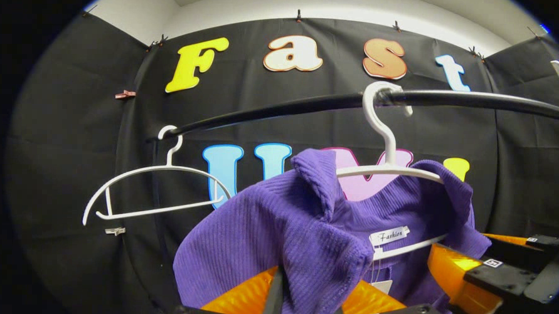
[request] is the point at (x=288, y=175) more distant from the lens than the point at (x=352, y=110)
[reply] No
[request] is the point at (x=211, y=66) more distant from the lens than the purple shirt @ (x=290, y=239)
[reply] Yes
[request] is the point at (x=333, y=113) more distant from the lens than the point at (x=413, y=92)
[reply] Yes
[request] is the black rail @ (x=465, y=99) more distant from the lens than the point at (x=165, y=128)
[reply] No
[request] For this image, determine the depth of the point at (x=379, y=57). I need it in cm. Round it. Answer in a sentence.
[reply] Its depth is about 70 centimetres.
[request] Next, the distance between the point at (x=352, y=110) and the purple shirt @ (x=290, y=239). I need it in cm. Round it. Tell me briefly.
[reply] Estimated: 68 centimetres.
